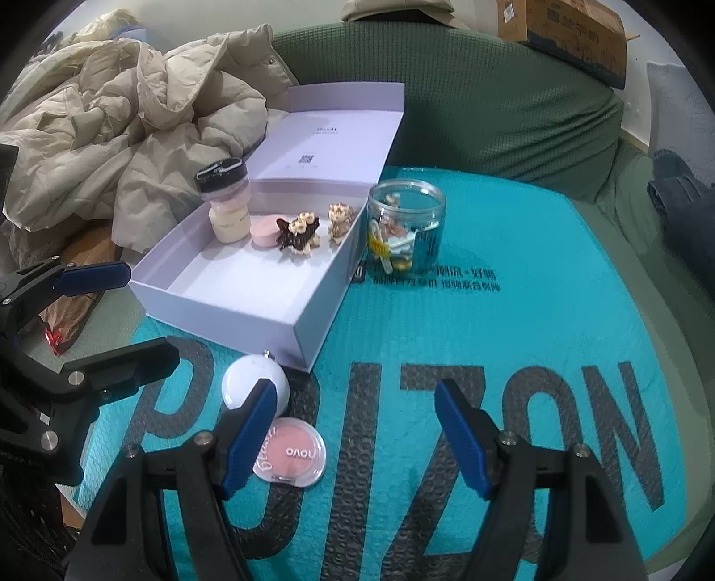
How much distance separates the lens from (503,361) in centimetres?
21.0

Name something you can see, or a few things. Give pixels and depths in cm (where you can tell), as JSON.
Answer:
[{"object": "pink round puck", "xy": [265, 232], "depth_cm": 30.8}, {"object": "black-capped cream bottle", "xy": [225, 211], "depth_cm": 29.5}, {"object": "clear plastic lid", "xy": [290, 454]}]

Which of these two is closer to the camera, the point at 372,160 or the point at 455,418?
the point at 455,418

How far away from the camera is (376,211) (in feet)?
0.79

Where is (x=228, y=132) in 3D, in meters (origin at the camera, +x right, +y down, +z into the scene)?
(-0.198, -0.280, 0.334)

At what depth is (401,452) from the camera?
17.2 cm

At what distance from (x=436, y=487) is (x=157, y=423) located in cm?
23.2

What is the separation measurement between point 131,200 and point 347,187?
0.33 meters

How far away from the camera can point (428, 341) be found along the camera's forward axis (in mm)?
229

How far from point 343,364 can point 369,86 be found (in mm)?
455

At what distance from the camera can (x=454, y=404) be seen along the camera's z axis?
9.5 cm

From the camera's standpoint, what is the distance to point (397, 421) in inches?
7.37

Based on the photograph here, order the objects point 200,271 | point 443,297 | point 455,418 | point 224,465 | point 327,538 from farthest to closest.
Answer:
1. point 200,271
2. point 443,297
3. point 327,538
4. point 455,418
5. point 224,465

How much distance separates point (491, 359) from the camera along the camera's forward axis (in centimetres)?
21.2

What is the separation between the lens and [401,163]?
50.1 cm

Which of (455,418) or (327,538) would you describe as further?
(327,538)

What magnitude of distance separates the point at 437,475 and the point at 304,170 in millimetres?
369

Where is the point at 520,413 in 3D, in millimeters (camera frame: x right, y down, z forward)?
(133, 82, 179)
